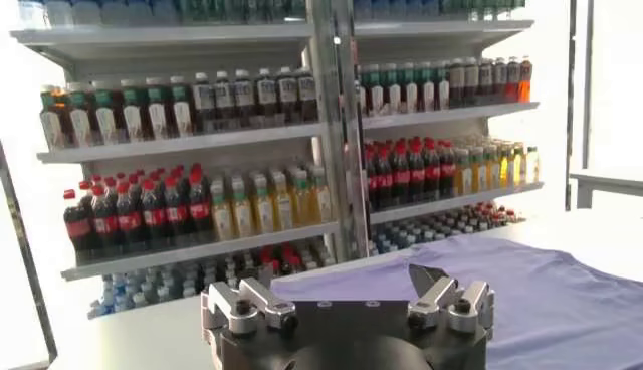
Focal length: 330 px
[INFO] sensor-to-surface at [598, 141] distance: 2.34 metres
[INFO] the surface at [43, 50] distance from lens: 1.05 metres
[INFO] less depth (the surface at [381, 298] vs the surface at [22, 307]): The surface at [381, 298]
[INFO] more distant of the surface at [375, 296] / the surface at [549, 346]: The surface at [375, 296]
